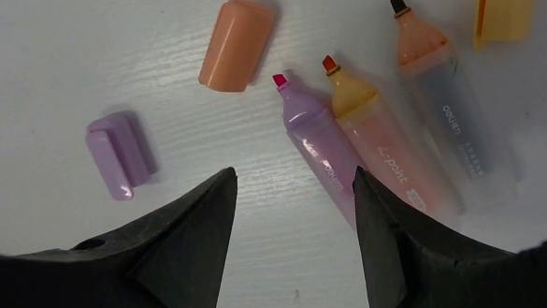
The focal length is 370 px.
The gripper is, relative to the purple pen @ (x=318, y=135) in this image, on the left.
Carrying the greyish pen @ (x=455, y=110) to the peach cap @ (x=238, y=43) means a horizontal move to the left in the frame.
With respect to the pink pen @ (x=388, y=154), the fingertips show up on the left side of the frame.
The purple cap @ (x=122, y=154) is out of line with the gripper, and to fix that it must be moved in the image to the right.
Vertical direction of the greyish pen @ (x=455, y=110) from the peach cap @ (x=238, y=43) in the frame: down
